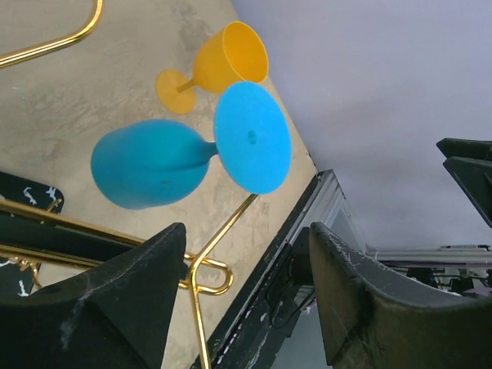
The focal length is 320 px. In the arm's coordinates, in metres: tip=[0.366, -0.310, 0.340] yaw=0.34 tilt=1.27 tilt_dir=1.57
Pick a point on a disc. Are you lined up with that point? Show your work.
Disc: pixel (177, 102)
Going straight down, the gripper lands at: (48, 251)
Gap right in the image ≈ 0.141 m
Gap up in the image ≈ 0.243 m
Image right, in the arm's axes = (cos(yaw), sin(yaw)) = (cos(0.34), sin(0.34)) = (0.943, 0.333)
Image up, in the arm's axes = (-sin(yaw), cos(yaw)) = (-0.333, 0.943)
Move = gap right × image right + gap up × image up = 0.141 × (0.943, 0.333) + 0.243 × (-0.333, 0.943) = (0.052, 0.276) m
New position = tip + move = (0.366, -0.310) + (0.052, 0.276) = (0.418, -0.034) m
Distance to move = √(0.052² + 0.276²) = 0.281 m
Lined up (within 0.02 m)? 0.281 ≥ 0.02, so no
